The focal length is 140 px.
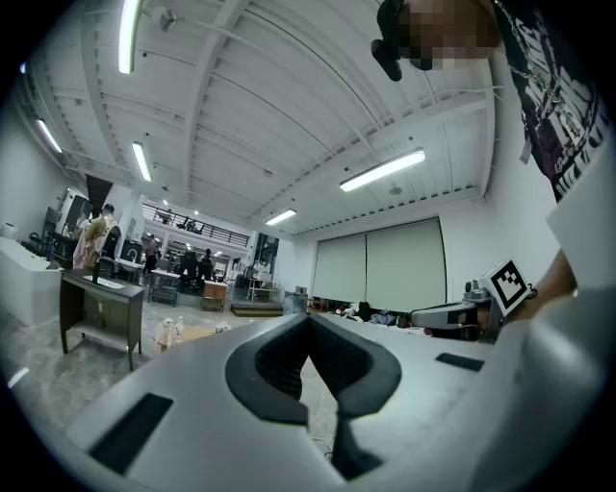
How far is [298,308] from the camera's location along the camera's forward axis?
4067mm

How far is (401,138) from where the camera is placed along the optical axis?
4.582 feet

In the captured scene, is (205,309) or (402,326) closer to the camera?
(402,326)

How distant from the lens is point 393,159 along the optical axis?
1.413 m

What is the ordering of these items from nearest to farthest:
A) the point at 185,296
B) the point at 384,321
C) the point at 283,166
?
the point at 283,166 < the point at 384,321 < the point at 185,296

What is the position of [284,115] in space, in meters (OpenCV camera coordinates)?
(-0.257, -1.515, 1.362)

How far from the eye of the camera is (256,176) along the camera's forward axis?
249.3 centimetres

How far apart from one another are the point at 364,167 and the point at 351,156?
43.7 cm

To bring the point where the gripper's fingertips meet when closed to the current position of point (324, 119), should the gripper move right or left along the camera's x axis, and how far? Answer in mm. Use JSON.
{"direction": "right", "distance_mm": 209}

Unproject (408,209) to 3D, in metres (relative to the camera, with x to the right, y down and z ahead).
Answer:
(2.244, -0.772, 2.747)

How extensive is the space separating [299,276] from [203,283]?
3288 mm

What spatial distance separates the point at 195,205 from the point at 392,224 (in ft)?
17.199

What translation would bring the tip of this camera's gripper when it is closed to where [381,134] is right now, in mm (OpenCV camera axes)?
(906, -1394, 1278)

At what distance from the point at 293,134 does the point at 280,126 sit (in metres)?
0.190

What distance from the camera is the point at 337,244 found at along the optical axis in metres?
4.405

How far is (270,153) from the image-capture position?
1.950 m

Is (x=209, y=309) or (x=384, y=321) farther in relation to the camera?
(x=209, y=309)

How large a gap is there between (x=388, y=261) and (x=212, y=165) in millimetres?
4257

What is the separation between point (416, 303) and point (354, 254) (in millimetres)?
1957

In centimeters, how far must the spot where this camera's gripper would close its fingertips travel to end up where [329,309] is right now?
430.7

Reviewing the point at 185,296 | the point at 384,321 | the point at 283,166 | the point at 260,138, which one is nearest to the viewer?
the point at 260,138

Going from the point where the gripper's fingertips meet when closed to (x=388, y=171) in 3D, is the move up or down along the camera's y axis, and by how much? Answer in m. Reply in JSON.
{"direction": "up", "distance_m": 0.973}

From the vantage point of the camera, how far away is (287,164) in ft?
7.113

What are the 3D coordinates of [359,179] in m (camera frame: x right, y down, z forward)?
(0.721, -0.882, 1.800)

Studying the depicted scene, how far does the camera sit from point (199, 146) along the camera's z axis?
5.730 feet

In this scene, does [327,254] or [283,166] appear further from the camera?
[327,254]

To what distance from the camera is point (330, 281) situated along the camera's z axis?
424.2cm
